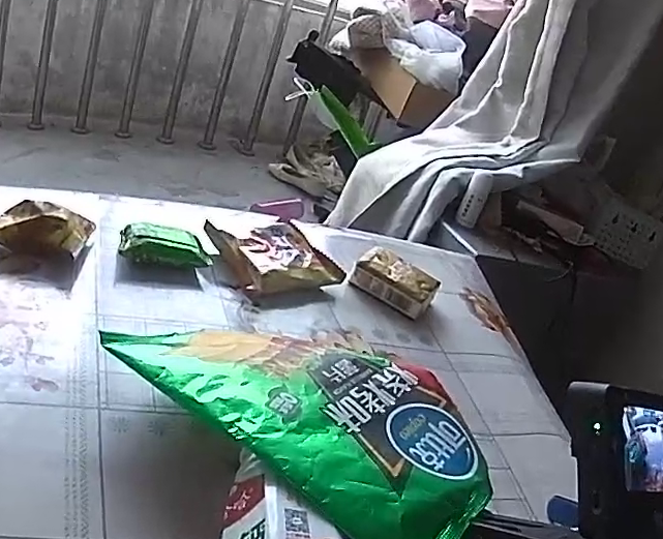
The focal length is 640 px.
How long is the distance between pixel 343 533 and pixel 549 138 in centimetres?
107.9

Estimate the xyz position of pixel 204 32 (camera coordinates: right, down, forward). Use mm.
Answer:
(-381, -811, 2022)

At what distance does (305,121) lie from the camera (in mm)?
2304

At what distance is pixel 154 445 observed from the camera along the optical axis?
349 millimetres

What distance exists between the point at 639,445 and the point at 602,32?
102.3cm

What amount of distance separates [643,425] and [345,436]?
6.37 inches

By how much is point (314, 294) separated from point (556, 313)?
2.551 ft

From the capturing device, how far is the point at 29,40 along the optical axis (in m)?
1.80

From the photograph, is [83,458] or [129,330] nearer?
[83,458]

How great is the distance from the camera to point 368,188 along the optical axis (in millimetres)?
1221

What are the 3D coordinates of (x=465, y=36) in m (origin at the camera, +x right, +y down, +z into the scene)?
(0.350, -0.580, 1.485)

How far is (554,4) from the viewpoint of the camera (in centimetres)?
106.2

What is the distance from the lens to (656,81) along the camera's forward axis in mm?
1280

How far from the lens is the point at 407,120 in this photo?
1574mm

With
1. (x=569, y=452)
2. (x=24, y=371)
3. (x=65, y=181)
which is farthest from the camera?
(x=65, y=181)

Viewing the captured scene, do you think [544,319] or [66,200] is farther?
[544,319]

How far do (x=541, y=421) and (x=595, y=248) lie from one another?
2.796 ft

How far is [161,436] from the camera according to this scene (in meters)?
0.36

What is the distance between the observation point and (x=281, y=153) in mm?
2321

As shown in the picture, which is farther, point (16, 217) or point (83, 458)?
point (16, 217)

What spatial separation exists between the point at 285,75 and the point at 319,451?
2.06 m

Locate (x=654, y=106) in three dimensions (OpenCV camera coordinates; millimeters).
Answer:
(760, -411, 1320)

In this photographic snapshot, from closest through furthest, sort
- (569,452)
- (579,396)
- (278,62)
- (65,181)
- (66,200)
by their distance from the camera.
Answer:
(579,396), (569,452), (66,200), (65,181), (278,62)
